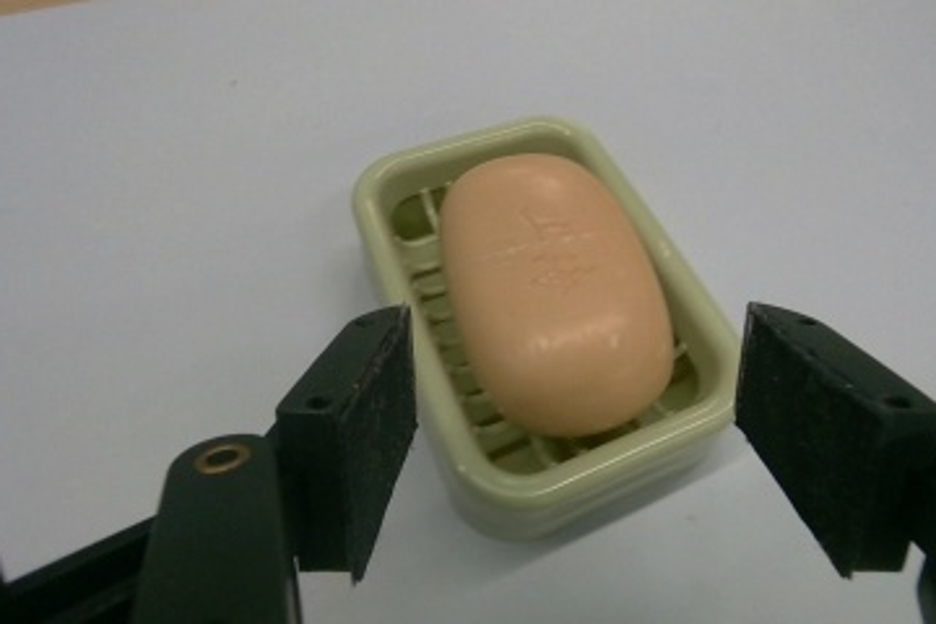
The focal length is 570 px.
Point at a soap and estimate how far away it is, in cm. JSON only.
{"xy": [560, 315], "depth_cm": 14.1}
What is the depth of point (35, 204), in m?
0.211
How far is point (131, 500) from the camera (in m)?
0.158
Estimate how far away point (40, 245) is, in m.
0.202
